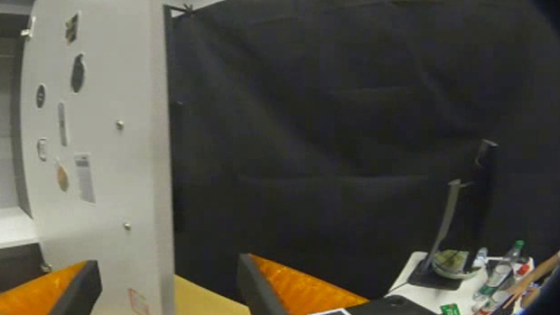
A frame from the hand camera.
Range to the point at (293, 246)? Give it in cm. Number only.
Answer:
113.3
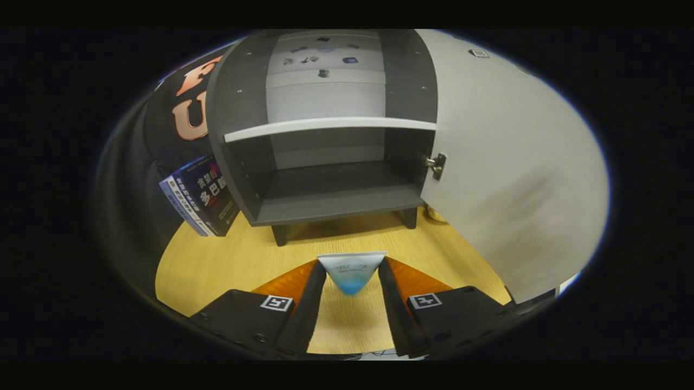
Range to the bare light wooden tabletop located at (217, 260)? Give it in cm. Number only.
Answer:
34.3
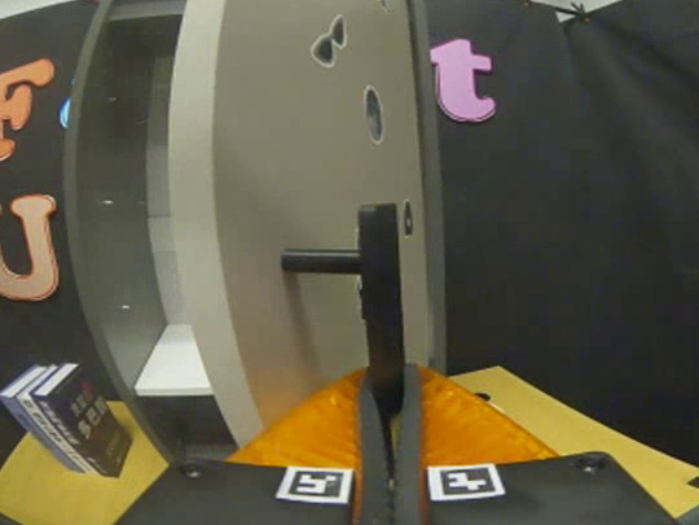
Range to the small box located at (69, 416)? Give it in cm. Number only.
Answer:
54.5
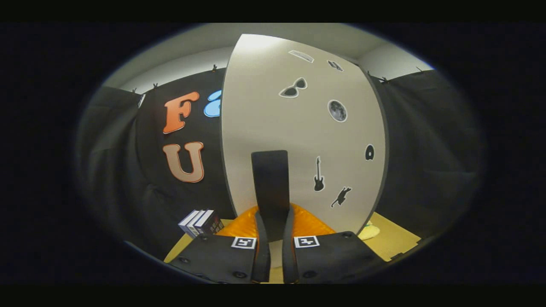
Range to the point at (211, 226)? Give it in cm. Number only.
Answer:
46.5
